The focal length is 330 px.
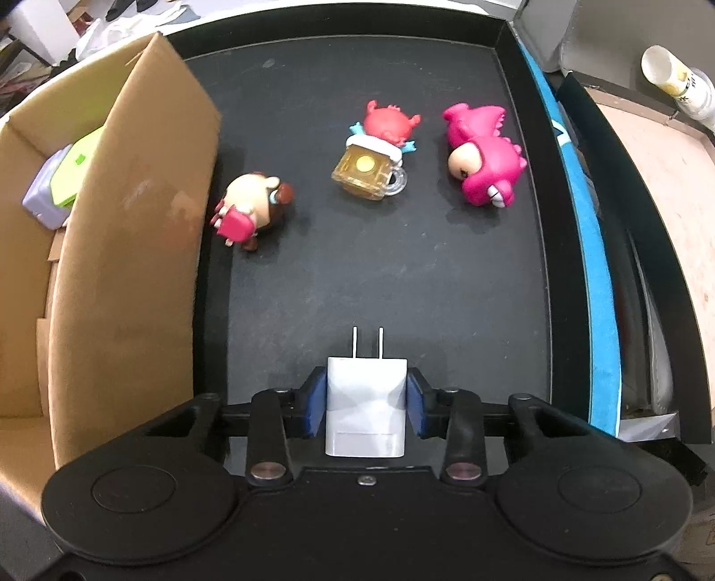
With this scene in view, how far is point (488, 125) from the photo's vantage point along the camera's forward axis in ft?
0.543

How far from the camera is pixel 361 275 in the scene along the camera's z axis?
7.01 inches

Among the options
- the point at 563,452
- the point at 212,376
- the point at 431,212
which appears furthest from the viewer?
the point at 431,212

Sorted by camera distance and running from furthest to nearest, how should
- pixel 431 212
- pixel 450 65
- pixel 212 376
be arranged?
pixel 450 65 → pixel 431 212 → pixel 212 376

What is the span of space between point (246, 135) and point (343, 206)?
0.090m

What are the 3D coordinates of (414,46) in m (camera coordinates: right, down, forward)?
(0.039, -0.204, 0.214)

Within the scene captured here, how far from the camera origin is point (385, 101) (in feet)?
0.660

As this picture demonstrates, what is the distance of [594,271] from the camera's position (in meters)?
0.178

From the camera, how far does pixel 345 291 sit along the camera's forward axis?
0.579ft

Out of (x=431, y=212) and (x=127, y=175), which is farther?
(x=431, y=212)

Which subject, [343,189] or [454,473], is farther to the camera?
[343,189]

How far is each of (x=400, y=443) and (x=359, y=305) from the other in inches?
3.00

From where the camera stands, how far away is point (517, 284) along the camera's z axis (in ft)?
0.590

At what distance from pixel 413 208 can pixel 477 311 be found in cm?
6.9

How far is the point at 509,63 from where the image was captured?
199 millimetres

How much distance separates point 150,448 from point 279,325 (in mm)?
118

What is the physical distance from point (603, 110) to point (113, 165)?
1.377ft

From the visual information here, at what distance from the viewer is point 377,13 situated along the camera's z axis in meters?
0.194

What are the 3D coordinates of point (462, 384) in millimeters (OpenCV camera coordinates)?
(52, 48, 169)

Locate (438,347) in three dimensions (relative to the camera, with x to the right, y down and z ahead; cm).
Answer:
(3.8, 2.7, 17.2)

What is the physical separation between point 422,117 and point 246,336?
17.7cm

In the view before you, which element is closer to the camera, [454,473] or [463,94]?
[454,473]

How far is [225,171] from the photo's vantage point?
19.0cm
